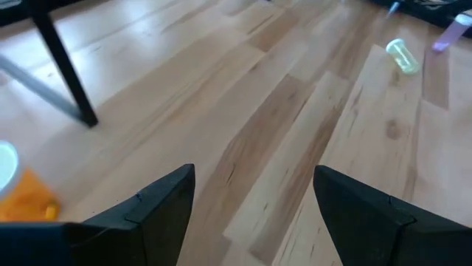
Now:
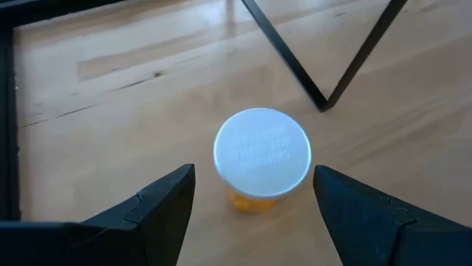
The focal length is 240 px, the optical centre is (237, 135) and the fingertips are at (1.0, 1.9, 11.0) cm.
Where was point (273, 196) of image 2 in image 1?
out of view
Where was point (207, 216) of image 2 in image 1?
out of view
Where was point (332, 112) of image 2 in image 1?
[100, 126]
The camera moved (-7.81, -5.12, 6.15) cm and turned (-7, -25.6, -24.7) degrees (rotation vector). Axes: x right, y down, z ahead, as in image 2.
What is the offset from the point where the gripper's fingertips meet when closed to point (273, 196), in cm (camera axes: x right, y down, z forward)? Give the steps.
In image 1: out of view, so can't triangulate
Estimated depth ~ 10.1 cm
Right of the camera = (x - centre x) * depth / focal length = (273 - 237) * 10.1 / 240 = 1.5 cm
Down from the camera = (y - centre y) * depth / focal length = (196 - 135) * 10.1 / 240 = 2.6 cm
Offset = (right, down, depth) - fingertips = (1.5, 2.6, 10.1) - (1.0, 1.9, 11.0) = (0.5, 0.7, -0.9) cm
If I closed now, would that point be between the fingertips? yes
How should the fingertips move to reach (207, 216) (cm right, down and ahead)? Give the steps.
In image 1: out of view, so can't triangulate
Estimated depth ~ 15.6 cm
Right of the camera = (x - centre x) * depth / focal length = (207 - 237) * 15.6 / 240 = -1.9 cm
Down from the camera = (y - centre y) * depth / focal length = (216 - 135) * 15.6 / 240 = 5.3 cm
Offset = (right, down, depth) - fingertips = (-1.9, 5.3, 15.6) - (1.0, 1.9, 11.0) = (-2.9, 3.4, 4.6) cm
If I closed now, would that point be between the fingertips? no
